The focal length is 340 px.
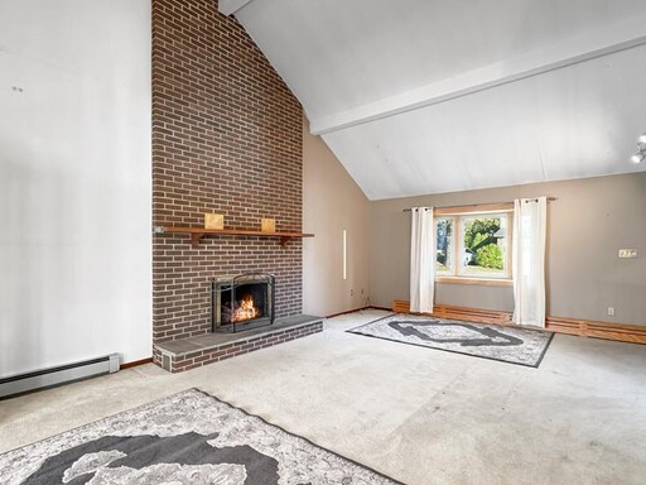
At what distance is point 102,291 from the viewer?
135 inches

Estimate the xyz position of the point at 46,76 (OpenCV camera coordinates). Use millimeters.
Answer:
(-2371, -1416, 3167)

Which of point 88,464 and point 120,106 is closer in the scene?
point 88,464

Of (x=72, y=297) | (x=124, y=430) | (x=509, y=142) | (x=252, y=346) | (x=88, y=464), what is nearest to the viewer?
(x=88, y=464)

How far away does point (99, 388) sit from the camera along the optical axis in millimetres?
3043

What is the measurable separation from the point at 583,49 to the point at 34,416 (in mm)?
5638

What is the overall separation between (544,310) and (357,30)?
185 inches

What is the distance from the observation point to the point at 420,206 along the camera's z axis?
21.0 feet

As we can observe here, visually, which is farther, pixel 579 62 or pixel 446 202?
pixel 446 202

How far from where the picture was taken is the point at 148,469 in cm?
188

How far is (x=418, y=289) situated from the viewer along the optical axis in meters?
6.26

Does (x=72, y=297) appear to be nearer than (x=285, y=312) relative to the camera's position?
Yes

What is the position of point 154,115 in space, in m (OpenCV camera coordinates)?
(-1.76, -1.32, 3.79)

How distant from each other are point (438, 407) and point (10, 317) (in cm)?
355

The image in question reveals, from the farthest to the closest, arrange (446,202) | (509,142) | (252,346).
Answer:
(446,202)
(509,142)
(252,346)

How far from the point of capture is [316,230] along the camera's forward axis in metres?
5.86

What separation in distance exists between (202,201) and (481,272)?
4705mm

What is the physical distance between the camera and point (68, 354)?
10.5 ft

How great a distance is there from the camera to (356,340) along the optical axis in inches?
180

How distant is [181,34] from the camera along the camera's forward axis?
13.2 ft

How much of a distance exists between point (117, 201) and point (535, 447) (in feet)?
13.3

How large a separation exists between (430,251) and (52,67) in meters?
5.54

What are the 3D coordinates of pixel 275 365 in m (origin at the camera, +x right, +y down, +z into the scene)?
(-0.48, 1.30, 3.57)
